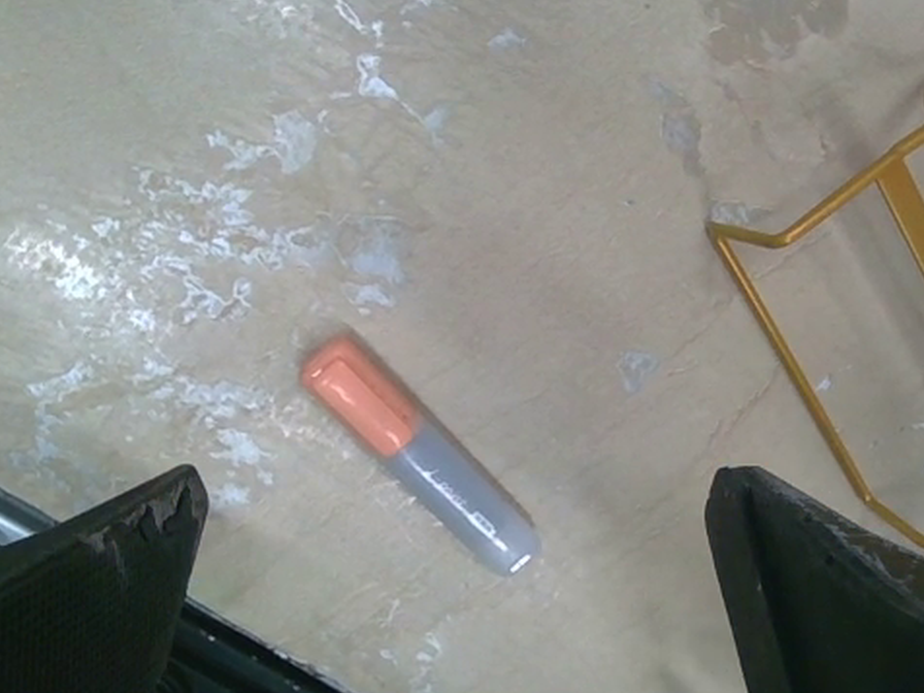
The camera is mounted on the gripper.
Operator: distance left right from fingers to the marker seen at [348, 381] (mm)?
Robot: 52 mm left
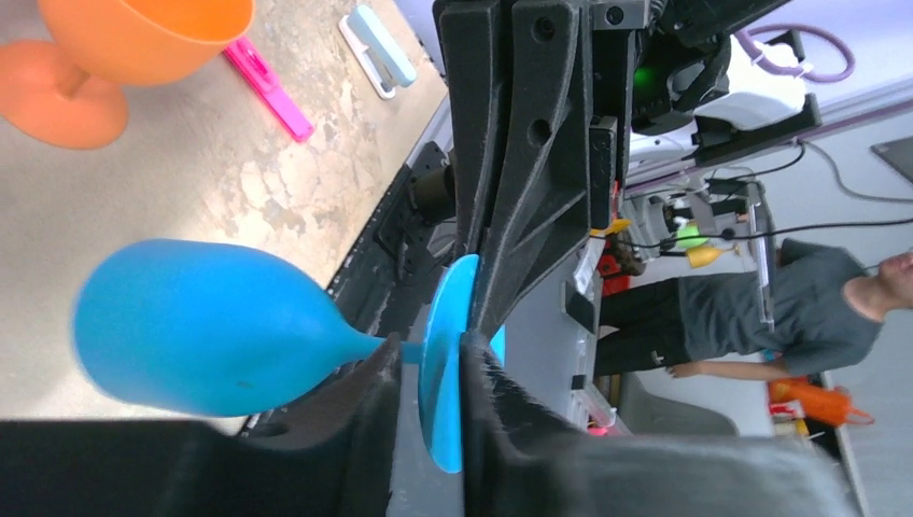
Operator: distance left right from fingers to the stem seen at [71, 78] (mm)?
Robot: 258 mm left
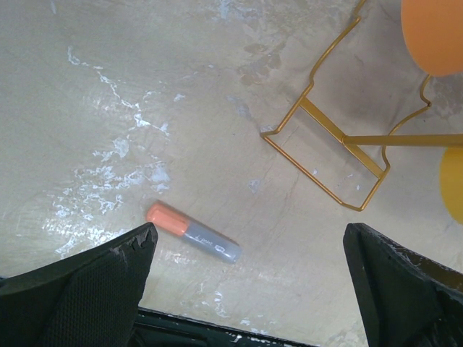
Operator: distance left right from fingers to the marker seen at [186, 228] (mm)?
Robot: 89 mm left
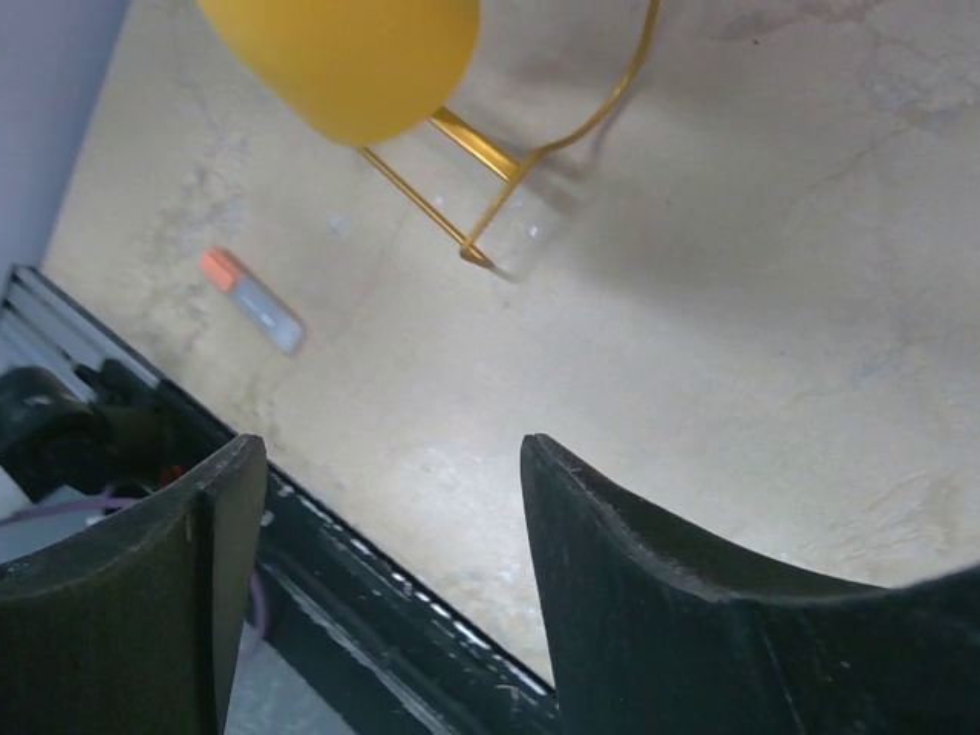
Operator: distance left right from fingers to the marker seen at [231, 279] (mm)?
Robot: 128 mm left
